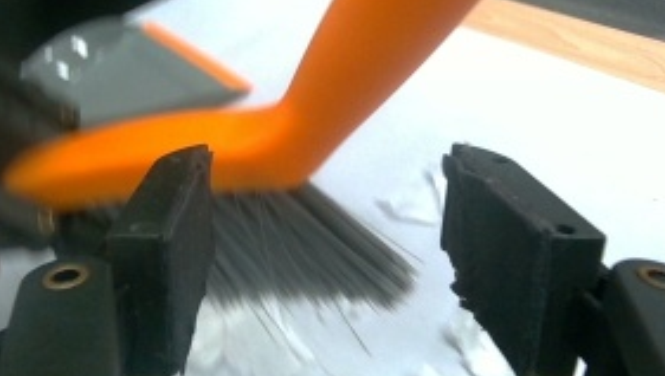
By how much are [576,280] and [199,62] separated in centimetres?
42.4

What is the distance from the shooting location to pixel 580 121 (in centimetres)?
35.5

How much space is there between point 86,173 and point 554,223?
137 mm

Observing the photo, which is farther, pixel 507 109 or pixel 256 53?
pixel 256 53

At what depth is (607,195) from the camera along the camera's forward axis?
31.1cm

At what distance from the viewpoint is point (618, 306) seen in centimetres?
6.8

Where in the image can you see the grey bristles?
(304,251)

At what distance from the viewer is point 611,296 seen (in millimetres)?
70

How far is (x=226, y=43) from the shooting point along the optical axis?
0.469m

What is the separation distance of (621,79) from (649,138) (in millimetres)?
64

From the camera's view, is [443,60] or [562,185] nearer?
[562,185]

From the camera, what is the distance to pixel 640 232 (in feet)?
0.958

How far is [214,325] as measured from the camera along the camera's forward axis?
267 millimetres

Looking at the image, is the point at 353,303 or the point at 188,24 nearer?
the point at 353,303

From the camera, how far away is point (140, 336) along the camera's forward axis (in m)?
0.073

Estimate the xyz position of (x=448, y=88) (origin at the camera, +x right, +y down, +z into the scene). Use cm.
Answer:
(8.7, -7.6, 39.5)

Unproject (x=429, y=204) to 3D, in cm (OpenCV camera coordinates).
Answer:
(5.7, 0.9, 31.7)

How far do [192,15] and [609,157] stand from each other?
0.396 m
